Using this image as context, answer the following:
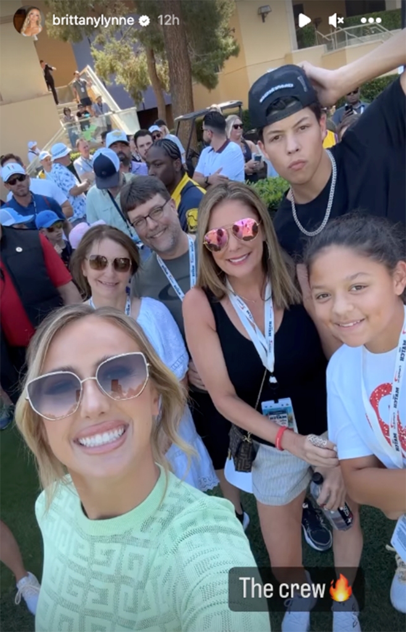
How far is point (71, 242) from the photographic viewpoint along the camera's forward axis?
14.5ft

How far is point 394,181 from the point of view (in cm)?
197

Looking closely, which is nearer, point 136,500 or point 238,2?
point 136,500

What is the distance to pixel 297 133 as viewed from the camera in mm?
1901

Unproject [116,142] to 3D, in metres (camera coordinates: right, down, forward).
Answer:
(-1.17, -2.37, 6.38)

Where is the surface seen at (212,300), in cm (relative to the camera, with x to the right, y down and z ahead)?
(4, -7, 201)

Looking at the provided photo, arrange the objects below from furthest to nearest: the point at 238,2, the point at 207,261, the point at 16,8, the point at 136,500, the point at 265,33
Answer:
the point at 265,33 > the point at 238,2 > the point at 16,8 > the point at 207,261 > the point at 136,500

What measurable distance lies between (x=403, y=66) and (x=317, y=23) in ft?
70.8

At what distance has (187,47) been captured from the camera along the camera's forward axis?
11656 mm

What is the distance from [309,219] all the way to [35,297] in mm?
1943

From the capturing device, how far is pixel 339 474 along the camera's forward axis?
190 cm

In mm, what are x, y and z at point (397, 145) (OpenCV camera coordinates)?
(808, -711, 1945)

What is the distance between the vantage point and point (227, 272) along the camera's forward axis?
197 cm

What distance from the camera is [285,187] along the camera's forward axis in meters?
6.04

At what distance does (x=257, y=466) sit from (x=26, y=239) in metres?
2.10

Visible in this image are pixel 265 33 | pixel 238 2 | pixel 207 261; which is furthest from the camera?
pixel 265 33

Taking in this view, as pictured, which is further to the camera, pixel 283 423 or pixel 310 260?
pixel 283 423

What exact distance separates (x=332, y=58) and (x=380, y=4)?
6.60m

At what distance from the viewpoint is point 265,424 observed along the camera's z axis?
6.22 feet

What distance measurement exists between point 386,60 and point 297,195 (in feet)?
2.20

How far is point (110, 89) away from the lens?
22281mm

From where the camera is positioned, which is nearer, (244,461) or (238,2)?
(244,461)

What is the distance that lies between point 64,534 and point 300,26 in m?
21.9
